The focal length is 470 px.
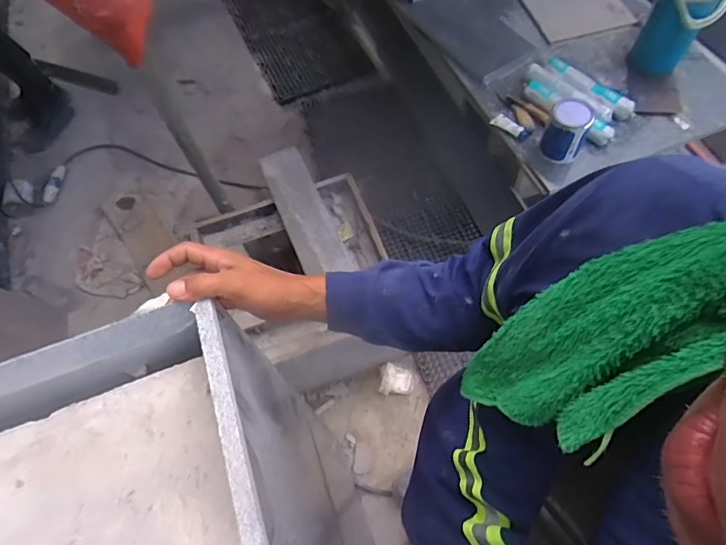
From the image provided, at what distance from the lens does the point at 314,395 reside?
5.243ft

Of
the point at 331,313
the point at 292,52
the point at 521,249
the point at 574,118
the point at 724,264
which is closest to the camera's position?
the point at 724,264

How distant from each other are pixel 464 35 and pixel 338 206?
0.656 metres

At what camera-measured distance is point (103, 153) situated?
2098mm

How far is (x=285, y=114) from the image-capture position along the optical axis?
2151 millimetres

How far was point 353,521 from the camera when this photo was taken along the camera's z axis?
133.7 centimetres

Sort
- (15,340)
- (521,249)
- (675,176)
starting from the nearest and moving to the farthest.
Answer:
(675,176) → (521,249) → (15,340)

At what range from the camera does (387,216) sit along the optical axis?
1.850 meters

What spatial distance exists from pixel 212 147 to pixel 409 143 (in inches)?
34.97

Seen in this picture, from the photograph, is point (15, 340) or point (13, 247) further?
point (13, 247)

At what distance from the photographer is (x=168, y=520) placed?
0.434 meters

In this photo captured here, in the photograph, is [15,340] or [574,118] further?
[15,340]

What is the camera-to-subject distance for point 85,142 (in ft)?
7.347

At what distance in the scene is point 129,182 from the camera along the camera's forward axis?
201.2 centimetres

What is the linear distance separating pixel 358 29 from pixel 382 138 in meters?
0.752

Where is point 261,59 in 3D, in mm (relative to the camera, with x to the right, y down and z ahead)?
(-495, -1041, 2283)

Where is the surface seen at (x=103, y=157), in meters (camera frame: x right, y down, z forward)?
(-1.164, -0.513, 2.091)

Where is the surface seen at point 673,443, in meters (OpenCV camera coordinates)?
(0.077, 0.042, 0.116)

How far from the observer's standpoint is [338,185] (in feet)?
4.970

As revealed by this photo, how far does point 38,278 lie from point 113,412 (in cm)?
169.0

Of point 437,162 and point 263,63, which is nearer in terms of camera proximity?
point 437,162

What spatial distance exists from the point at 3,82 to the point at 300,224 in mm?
1773

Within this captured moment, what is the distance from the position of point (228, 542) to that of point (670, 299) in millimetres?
415
